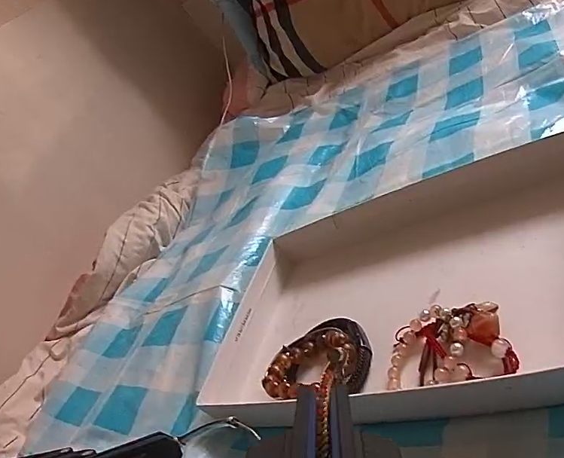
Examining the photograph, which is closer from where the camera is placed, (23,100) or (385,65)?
(385,65)

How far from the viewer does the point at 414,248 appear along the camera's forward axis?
34.8 centimetres

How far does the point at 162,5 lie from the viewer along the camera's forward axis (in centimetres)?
129.5

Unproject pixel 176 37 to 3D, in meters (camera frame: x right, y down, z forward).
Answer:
(-0.324, -0.585, 1.298)

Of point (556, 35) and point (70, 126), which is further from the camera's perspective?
point (70, 126)

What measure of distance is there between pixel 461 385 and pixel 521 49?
1.633 ft

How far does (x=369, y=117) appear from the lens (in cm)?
70.1

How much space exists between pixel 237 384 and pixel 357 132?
0.45m

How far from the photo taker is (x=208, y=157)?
915 millimetres

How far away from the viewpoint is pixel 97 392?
1.682 feet

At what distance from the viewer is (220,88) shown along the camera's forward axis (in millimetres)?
1366

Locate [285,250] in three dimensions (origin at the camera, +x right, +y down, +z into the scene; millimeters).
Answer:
(4, 21, 448)

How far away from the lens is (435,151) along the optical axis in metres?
0.45

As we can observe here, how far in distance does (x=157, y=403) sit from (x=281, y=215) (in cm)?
28.2

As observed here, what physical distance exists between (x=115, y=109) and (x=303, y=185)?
69.7 centimetres

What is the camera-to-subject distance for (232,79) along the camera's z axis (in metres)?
1.20

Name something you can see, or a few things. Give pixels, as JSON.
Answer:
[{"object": "amber bead bracelet", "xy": [289, 370]}]

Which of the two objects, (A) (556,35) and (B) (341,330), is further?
(A) (556,35)
